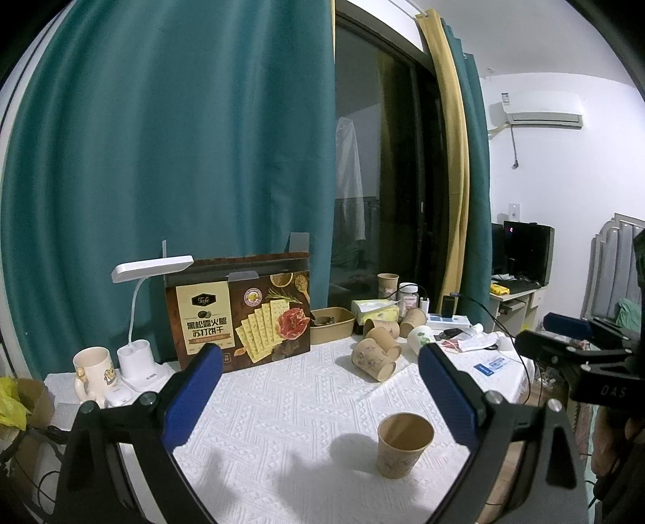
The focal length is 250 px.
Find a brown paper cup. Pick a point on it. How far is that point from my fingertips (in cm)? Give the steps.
Where the fingertips would meet: pixel (319, 339), depth ≈ 13.1 cm
Brown paper cup: pixel (368, 355), depth ≈ 51.3 cm
Ahead = object depth - fingertip depth = 51.3 - 13.1 = 38.2 cm
Right of the fingertips ≈ 10.6 cm
Down from the fingertips ≈ 14.1 cm
Total distance = sqrt(ahead^2 + right^2 + down^2) = sqrt(38.2^2 + 10.6^2 + 14.1^2) = 42.1 cm
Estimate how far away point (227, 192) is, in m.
0.560
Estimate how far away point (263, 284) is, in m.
0.535
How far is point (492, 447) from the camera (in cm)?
4.4
